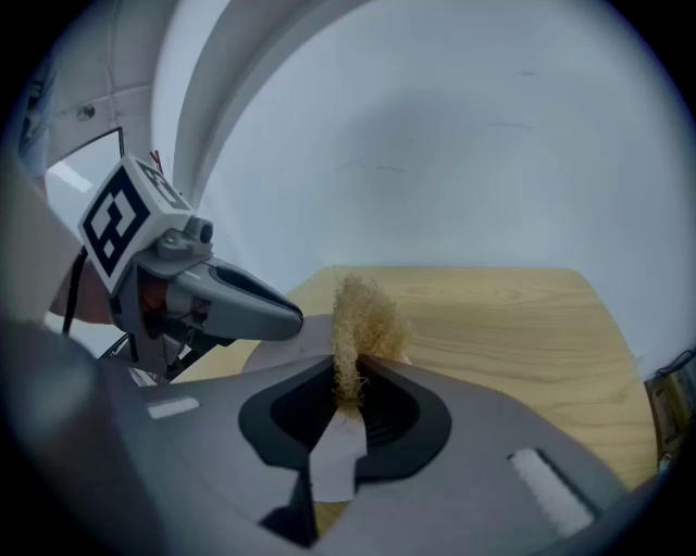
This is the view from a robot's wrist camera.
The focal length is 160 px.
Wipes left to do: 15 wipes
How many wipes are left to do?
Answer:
15 wipes
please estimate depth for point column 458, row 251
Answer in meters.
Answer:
0.266
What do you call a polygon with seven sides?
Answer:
A heptagon
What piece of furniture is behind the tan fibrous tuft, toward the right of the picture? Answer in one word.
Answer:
Table
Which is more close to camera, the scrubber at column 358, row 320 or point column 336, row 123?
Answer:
scrubber at column 358, row 320
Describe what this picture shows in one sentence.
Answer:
A fisheye view from a gripper shows its jaws around a tuft of tan, fibrous material above a light wooden table, with another gripper carrying a black-and-white marker cube on the left.
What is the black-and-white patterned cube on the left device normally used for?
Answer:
Tracking position with a camera
